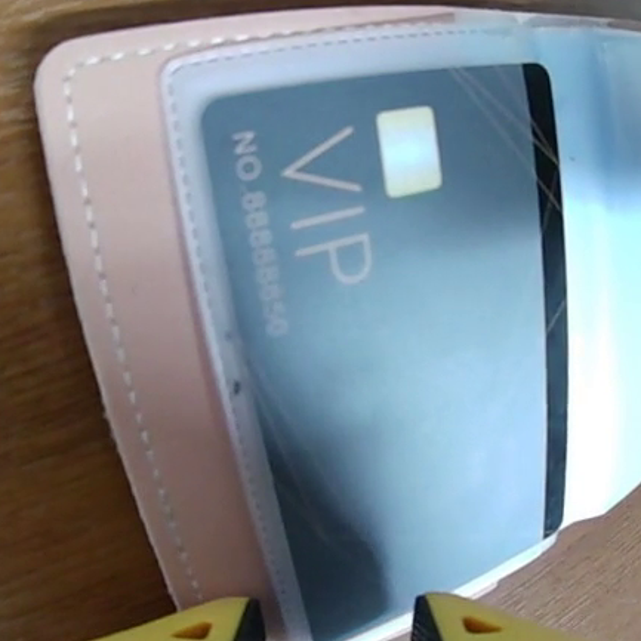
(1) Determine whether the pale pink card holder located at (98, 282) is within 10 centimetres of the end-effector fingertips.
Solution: Yes
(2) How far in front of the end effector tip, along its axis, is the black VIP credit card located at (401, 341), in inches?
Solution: 0.7
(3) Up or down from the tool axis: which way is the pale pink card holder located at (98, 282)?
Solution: up
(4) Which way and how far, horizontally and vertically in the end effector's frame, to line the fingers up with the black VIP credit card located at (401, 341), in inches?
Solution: 0.2 to the right, 1.5 up
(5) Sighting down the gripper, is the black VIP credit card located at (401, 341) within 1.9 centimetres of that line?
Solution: No
